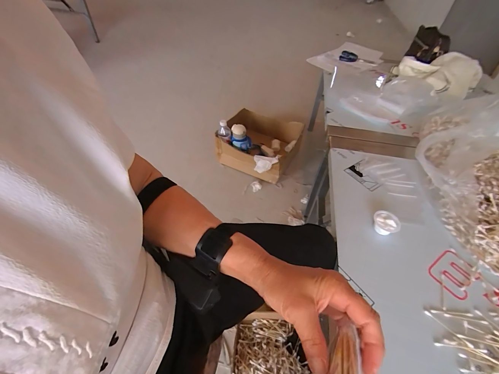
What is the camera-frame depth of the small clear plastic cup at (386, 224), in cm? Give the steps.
Edges: (373, 222), (400, 222)
Actual size parallel to the image plane: about 5.8 cm
Size in the image = 400 - 373 = 27 px
Focal length: about 240 px
Distance = focal length * actual size / size in the image = 240 * 5.8 / 27 = 51.6 cm
